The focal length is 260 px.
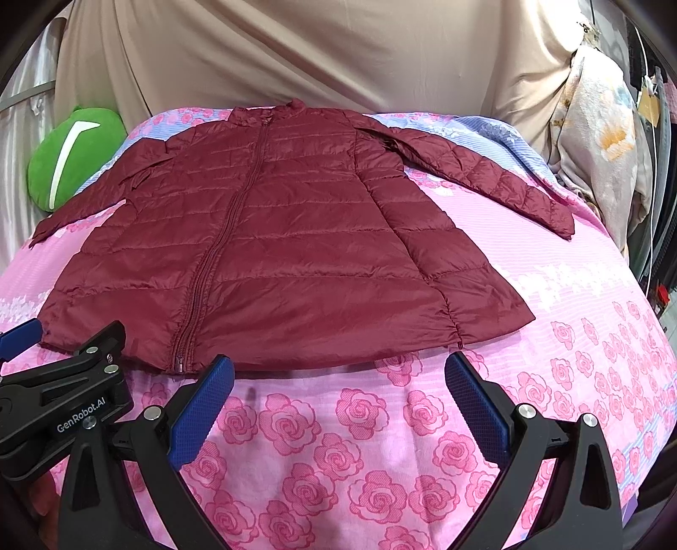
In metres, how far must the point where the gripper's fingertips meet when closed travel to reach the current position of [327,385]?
0.048

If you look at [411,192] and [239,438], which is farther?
[411,192]

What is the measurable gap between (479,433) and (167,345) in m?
0.182

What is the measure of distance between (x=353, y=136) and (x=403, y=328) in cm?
39.5

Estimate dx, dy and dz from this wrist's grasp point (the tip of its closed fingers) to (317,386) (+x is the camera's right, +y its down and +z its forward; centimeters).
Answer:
(-1.6, 3.1, 3.5)

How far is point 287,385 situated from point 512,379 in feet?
0.581

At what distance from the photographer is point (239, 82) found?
47.8 cm

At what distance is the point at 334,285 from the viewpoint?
17.9cm

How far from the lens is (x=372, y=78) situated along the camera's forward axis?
1.704 ft

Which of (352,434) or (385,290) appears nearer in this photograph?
(352,434)

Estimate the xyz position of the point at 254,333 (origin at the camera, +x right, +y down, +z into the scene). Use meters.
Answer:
(-0.051, 0.030, 0.150)

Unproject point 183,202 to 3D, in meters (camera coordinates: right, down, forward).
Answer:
(-0.211, -0.110, 0.293)

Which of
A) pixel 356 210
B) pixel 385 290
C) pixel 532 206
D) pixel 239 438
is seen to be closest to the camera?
pixel 239 438

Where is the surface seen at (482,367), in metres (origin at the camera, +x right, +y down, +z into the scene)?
(0.113, 0.067, 0.179)

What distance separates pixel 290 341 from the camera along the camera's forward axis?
0.147 metres

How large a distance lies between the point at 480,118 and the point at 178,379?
2.764 ft

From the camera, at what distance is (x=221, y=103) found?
51.8 centimetres

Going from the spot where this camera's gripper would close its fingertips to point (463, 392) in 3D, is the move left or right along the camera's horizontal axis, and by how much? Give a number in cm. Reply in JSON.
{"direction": "right", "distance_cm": 4.8}

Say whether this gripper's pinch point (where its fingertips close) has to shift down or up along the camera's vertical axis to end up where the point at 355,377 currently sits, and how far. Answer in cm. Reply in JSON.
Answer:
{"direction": "down", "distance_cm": 2.7}

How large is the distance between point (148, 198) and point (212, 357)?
0.335 m

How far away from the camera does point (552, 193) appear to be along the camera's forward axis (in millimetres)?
461

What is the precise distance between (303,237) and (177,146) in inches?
18.77

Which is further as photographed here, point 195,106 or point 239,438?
point 195,106

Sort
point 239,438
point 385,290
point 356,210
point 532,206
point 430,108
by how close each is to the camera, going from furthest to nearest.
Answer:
point 430,108 > point 532,206 > point 356,210 > point 385,290 > point 239,438

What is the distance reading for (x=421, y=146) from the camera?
431mm

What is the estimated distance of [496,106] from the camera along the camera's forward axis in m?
0.528

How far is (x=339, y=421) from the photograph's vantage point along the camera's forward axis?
149 millimetres
